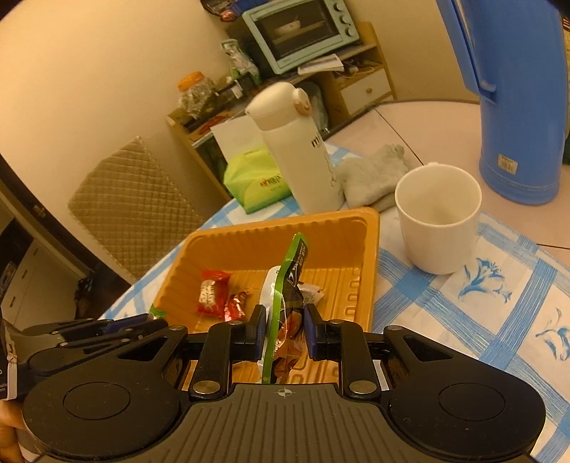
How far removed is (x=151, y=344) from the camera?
0.079 m

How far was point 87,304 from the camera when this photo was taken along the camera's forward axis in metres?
2.161

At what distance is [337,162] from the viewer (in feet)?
1.466

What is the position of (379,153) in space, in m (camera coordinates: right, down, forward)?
(0.147, -0.142, 0.375)

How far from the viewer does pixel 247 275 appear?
0.364 m

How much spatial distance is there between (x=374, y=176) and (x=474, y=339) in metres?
0.246

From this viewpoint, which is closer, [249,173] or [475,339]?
[475,339]

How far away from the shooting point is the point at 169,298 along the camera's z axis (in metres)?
0.327

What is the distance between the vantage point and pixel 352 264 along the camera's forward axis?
0.293m

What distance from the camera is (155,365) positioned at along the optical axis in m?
0.062

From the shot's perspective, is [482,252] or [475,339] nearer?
[475,339]

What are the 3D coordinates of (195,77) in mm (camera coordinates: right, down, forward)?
(-349, -663, 852)

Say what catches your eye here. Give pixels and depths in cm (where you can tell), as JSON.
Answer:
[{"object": "green-edged snack pouch", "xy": [288, 285], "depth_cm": 12.8}, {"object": "blue thermos jug", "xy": [513, 99]}, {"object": "tray", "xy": [320, 222], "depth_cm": 27.3}, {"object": "white cup", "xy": [438, 219]}]

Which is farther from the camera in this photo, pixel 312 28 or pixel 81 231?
pixel 81 231

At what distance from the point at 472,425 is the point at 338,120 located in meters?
1.149

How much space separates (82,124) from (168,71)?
0.453 meters

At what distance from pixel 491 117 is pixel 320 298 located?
29.2 centimetres

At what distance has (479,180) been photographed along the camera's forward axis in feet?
0.940
